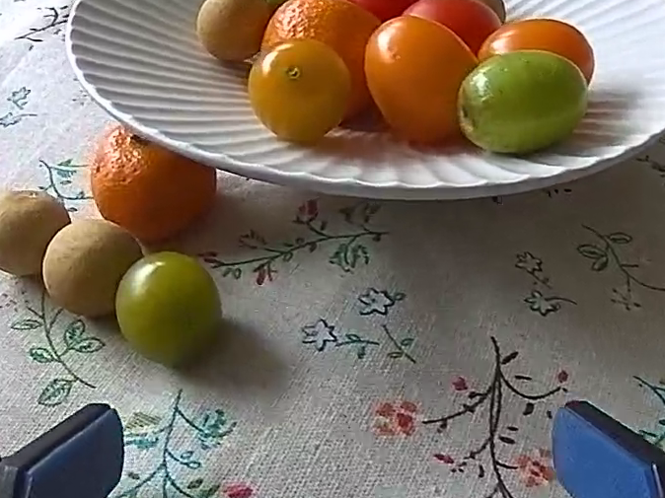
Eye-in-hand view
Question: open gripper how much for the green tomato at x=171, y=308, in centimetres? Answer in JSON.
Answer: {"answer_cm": 2.6}

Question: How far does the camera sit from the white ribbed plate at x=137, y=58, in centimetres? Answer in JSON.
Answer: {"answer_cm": 22.3}

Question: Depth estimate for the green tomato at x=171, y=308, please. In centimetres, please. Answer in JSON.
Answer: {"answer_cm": 16.8}

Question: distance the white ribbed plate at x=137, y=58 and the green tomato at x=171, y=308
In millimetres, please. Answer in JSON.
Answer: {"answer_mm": 95}

